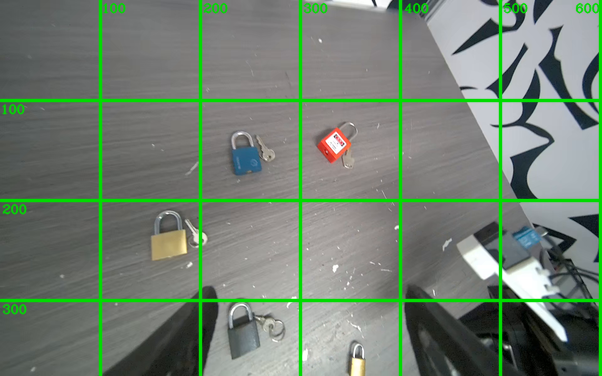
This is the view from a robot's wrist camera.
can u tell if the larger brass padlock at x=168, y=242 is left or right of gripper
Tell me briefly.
I'd say left.
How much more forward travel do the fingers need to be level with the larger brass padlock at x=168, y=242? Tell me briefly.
Estimated 5.1 in.
